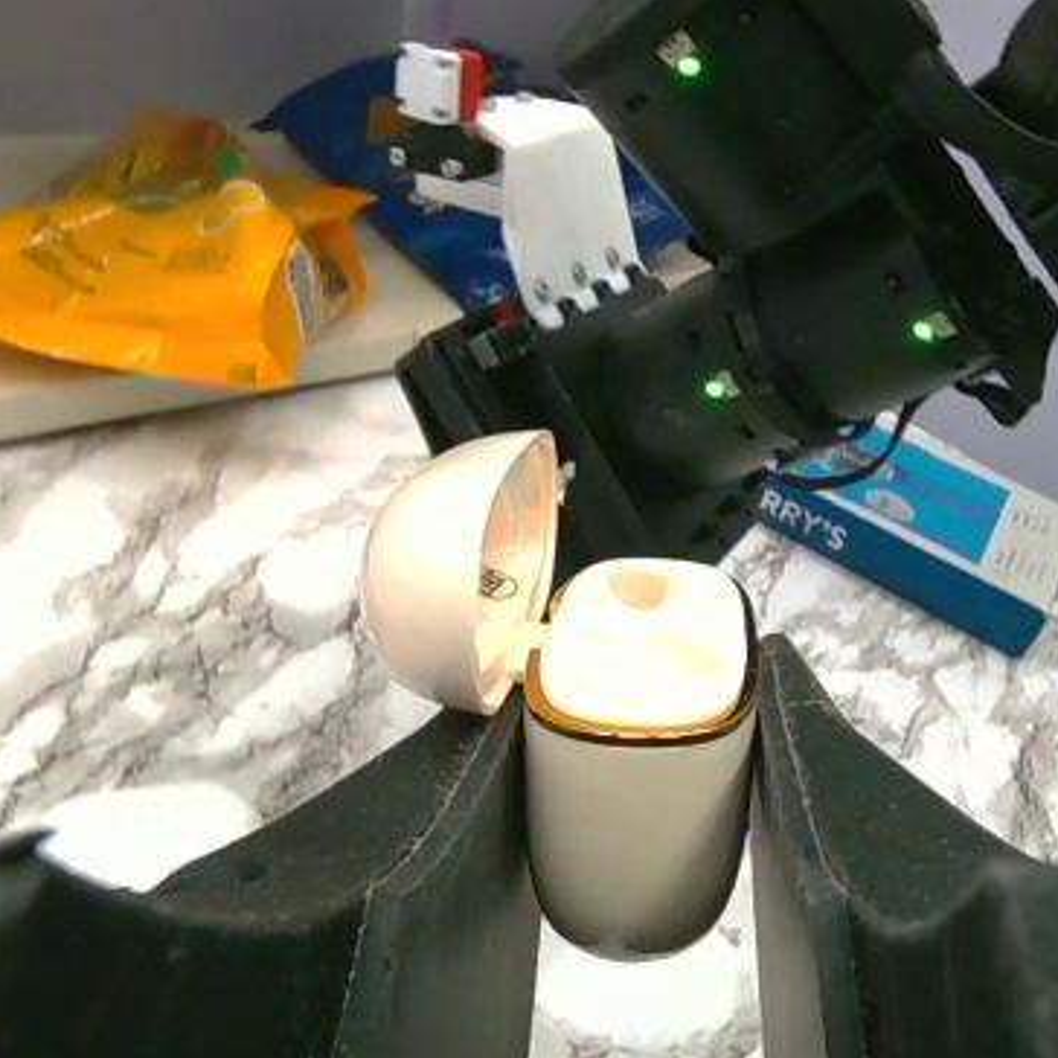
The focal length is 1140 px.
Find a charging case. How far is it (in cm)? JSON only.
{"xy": [629, 664], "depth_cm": 11.1}
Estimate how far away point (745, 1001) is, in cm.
38.3
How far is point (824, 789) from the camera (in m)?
0.093
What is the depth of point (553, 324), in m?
0.321
